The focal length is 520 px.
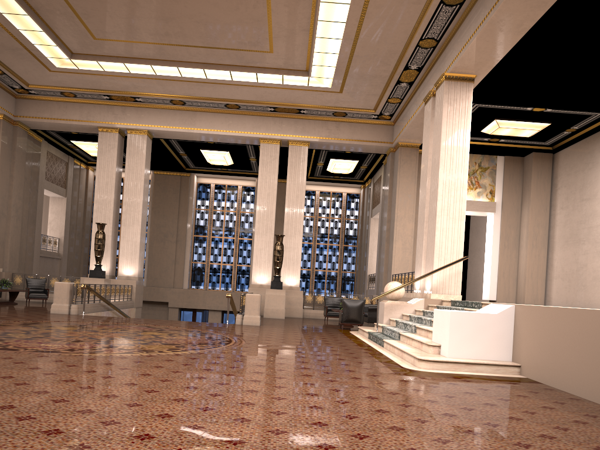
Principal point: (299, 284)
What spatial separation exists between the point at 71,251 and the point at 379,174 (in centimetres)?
1450

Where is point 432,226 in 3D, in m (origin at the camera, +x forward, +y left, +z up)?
(12.59, -3.22, 1.41)

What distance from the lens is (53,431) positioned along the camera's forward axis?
3.22 metres

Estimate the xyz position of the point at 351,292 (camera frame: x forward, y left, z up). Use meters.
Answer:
(26.05, -2.62, -0.40)

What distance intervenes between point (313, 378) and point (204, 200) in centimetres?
2136

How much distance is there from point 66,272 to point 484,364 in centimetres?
2119

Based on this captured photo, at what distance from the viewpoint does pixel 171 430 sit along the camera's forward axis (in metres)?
3.41

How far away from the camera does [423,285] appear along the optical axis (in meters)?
13.3

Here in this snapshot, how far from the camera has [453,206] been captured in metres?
12.3

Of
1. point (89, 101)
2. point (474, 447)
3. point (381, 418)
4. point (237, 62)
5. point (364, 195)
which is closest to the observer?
point (474, 447)

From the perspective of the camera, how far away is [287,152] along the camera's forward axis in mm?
20298

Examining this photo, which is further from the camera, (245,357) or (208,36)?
(208,36)

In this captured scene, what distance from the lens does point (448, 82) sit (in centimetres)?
1232

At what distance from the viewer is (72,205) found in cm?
2380

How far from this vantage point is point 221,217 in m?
25.9

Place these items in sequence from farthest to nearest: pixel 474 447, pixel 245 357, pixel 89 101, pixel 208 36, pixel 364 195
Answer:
pixel 364 195, pixel 89 101, pixel 208 36, pixel 245 357, pixel 474 447

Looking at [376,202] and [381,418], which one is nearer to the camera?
[381,418]

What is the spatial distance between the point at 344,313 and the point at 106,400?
10.00m

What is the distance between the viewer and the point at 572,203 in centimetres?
1689

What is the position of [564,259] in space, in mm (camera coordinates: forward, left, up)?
(17171, -8799, 831)

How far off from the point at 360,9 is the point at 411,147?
282 inches

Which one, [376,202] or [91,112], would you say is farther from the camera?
[376,202]

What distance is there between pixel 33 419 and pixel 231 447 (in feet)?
4.67
